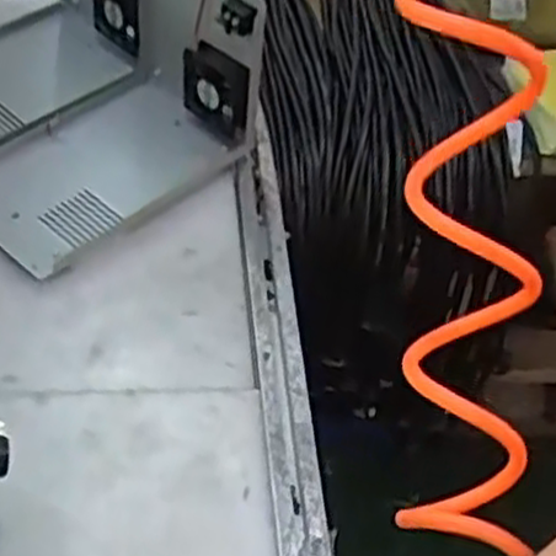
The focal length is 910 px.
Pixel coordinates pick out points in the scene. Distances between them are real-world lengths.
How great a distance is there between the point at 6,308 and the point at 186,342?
16.0 cm

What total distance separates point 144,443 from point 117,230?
22.5cm

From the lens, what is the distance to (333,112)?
0.970 meters

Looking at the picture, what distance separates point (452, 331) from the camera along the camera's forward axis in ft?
1.575

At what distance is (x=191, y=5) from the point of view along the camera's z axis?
2.839 feet

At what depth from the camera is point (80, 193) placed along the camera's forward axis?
0.885m

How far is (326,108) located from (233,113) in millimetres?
101

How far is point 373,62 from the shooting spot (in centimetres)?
96.5

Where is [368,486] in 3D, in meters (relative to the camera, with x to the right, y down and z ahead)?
(0.126, 0.289, 1.250)

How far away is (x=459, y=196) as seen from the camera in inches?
41.78

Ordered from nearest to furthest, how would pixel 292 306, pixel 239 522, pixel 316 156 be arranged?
pixel 239 522, pixel 292 306, pixel 316 156

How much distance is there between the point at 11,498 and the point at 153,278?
248 mm

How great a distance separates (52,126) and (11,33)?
0.142 metres

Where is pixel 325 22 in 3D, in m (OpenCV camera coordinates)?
(0.050, -0.272, 1.031)

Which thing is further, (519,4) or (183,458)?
(519,4)

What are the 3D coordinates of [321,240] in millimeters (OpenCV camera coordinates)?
(46, -38, 978)

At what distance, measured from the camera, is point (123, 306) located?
815 mm

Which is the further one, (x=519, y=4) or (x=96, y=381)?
(x=519, y=4)

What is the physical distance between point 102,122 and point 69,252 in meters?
0.193

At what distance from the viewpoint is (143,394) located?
0.760 m

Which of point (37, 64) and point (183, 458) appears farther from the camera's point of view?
point (37, 64)

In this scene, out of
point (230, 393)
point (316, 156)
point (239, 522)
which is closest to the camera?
point (239, 522)

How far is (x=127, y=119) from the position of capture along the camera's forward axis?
972 mm
